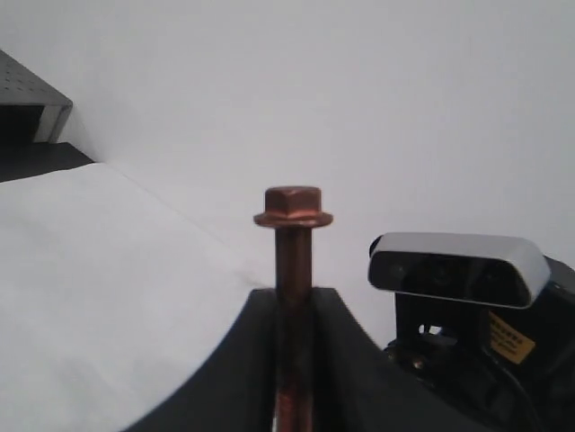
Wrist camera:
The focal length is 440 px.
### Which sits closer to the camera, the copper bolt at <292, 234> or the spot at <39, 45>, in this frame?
copper bolt at <292, 234>

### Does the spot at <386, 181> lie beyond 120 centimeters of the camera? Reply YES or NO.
NO

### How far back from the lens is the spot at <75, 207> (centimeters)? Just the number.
58.8

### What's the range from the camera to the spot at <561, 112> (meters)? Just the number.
0.467

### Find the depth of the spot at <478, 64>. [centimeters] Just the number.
48.9

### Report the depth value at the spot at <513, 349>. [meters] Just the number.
0.201

